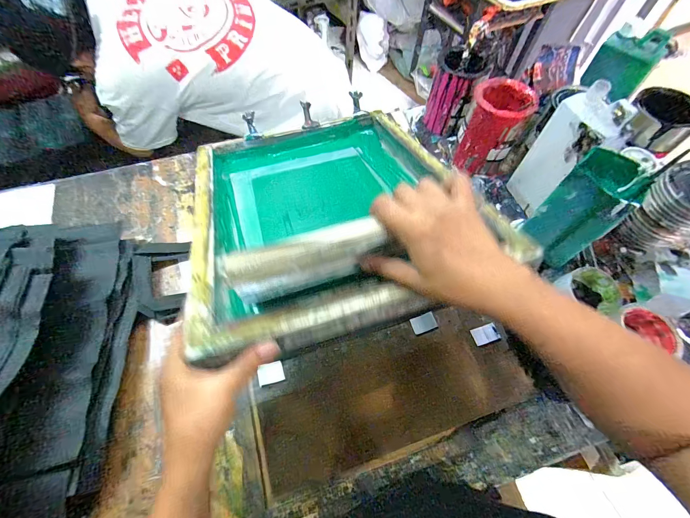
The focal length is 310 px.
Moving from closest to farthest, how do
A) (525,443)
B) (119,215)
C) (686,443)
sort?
1. (686,443)
2. (525,443)
3. (119,215)

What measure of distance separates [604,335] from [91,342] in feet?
1.992

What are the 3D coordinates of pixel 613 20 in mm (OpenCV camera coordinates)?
(1334, -1187, 1557)

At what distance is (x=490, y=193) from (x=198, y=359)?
1.944 feet

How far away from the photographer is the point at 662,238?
0.521 m

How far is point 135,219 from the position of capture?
2.013ft

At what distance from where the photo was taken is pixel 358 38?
2.204 metres

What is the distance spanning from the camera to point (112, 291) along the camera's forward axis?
49.6 cm

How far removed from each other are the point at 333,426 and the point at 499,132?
0.566 m

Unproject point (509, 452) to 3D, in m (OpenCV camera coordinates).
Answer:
(0.229, 0.268, 0.435)

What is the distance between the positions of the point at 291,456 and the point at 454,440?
23.0 cm

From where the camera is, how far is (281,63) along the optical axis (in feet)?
2.343

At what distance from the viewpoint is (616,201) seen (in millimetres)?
400

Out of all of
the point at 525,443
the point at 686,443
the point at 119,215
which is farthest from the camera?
the point at 119,215

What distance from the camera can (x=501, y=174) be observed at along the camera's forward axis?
27.92 inches

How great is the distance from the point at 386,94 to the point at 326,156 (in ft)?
6.700

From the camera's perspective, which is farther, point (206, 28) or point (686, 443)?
point (206, 28)

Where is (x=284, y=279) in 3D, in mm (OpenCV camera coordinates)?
(-64, 21, 332)

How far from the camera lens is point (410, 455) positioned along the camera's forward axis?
436 mm

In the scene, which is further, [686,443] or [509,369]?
[509,369]

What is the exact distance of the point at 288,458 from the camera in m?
0.433

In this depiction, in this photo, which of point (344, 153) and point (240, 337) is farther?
point (344, 153)

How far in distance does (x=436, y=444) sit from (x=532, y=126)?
0.601 metres
